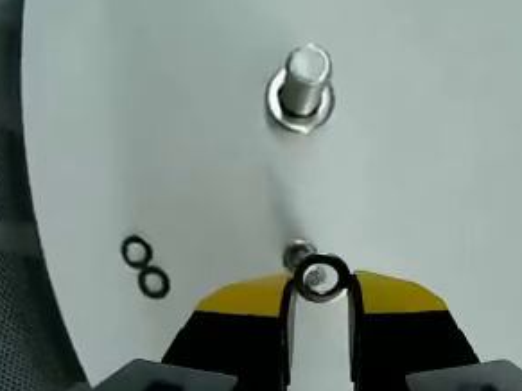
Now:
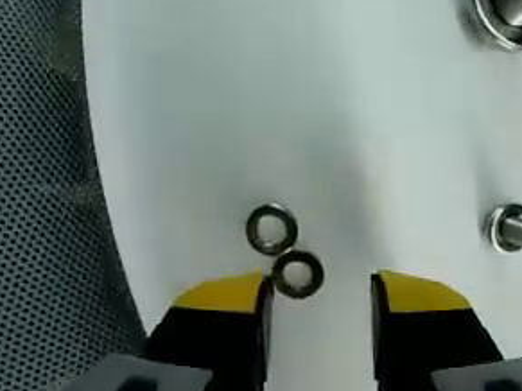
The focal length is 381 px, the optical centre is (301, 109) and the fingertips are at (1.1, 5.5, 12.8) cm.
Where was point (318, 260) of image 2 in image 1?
[167, 274]
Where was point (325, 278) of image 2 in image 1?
[173, 288]
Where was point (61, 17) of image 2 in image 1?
[6, 82]
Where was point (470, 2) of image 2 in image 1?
[267, 99]
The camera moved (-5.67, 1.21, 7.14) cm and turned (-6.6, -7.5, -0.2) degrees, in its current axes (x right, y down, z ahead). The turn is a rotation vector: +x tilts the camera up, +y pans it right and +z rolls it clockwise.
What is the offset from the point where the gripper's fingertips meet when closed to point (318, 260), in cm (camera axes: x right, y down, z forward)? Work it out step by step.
In image 1: (167, 274)
Lens distortion: too large to triangulate
Estimated depth ≈ 13.7 cm
Right of the camera ≈ 0.6 cm
Down from the camera ≈ 5.8 cm
Offset = (right, down, depth) - fingertips = (0.6, 5.8, 13.7) - (1.1, 5.5, 12.8) = (-0.5, 0.3, 0.9) cm
Between the fingers? maybe
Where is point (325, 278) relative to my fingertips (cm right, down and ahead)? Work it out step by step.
In image 1: (173, 288)
Lens distortion: too large to triangulate
Estimated depth ≈ 13.7 cm
Right of the camera ≈ 0.9 cm
Down from the camera ≈ 6.6 cm
Offset = (right, down, depth) - fingertips = (0.9, 6.6, 13.7) - (1.1, 5.5, 12.8) = (-0.2, 1.1, 0.9) cm
Between the fingers? maybe
